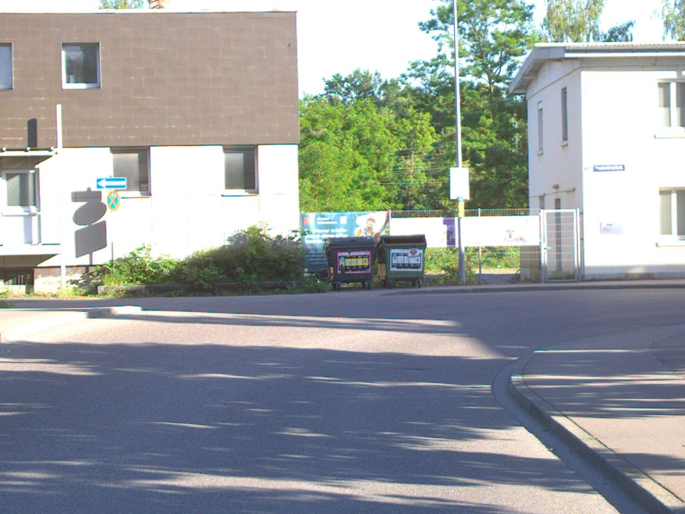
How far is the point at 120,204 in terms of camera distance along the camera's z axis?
1971 inches

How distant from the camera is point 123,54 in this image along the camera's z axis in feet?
164

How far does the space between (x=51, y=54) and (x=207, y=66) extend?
421cm

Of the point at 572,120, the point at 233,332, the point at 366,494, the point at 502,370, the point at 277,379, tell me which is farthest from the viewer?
the point at 572,120

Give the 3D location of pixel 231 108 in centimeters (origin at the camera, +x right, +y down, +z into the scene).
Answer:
(-301, -401, 5042)

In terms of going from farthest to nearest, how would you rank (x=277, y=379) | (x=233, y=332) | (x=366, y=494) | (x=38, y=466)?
(x=233, y=332), (x=277, y=379), (x=38, y=466), (x=366, y=494)

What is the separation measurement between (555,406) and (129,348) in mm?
10149

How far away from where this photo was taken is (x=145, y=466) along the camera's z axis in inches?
486

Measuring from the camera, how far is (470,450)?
13539 millimetres

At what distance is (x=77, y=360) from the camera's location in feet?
74.2

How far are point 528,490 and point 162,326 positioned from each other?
1895cm

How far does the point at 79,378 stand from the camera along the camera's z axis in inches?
785

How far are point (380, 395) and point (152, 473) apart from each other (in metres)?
6.06

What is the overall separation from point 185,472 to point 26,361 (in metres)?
11.1

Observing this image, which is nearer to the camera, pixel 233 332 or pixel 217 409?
pixel 217 409

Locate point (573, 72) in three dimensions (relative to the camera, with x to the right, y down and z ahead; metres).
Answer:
(6.99, -5.53, 56.30)

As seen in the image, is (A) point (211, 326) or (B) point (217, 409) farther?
(A) point (211, 326)

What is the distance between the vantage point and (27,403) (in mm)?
17196

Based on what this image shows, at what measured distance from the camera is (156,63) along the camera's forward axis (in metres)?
50.2

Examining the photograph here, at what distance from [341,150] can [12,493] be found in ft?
212

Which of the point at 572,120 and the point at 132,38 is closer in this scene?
the point at 132,38

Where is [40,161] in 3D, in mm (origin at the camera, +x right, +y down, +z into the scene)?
(-8103, -2555, 49866)

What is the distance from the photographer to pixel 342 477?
39.0 ft
